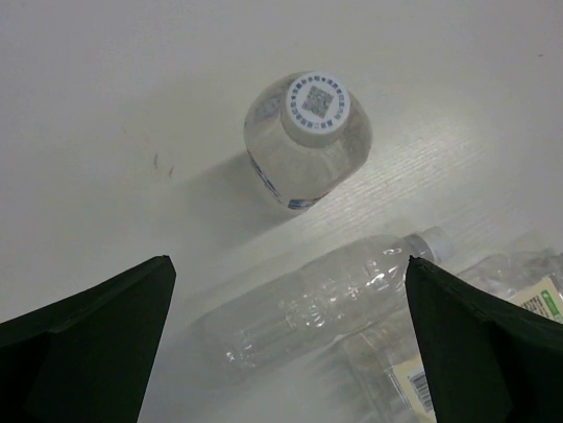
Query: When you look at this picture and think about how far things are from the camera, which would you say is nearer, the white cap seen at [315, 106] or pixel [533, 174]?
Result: The white cap seen at [315, 106] sits closer.
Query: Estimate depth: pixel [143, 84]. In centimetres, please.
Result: Around 38 cm.
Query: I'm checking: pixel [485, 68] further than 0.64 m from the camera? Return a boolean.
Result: false
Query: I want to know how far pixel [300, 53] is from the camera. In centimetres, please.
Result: Maybe 38 cm.
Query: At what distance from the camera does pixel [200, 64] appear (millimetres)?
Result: 377 mm, roughly.
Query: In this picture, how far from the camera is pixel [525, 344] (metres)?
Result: Close to 0.07 m.
